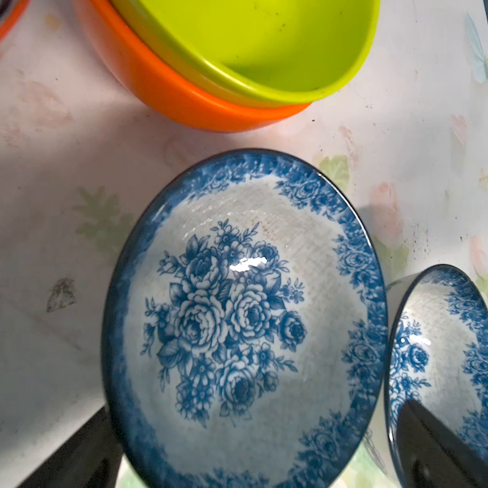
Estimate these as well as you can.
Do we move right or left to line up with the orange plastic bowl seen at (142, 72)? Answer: left
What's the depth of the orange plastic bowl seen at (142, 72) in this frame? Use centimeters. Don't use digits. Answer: ten centimetres
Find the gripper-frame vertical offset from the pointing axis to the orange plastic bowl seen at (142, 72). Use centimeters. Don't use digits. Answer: up by nine centimetres
